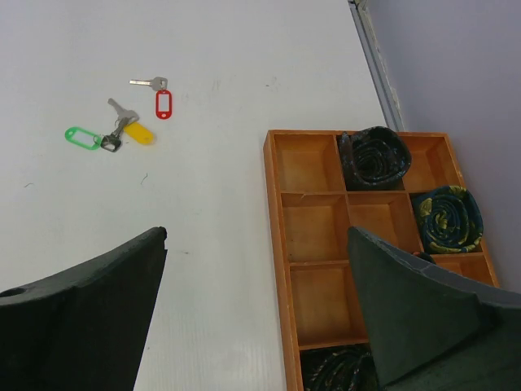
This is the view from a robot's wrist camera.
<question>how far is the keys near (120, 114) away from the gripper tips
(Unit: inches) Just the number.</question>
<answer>14.2</answer>
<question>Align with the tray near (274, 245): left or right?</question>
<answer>right</answer>
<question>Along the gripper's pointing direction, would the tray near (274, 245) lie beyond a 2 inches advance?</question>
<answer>Yes.</answer>
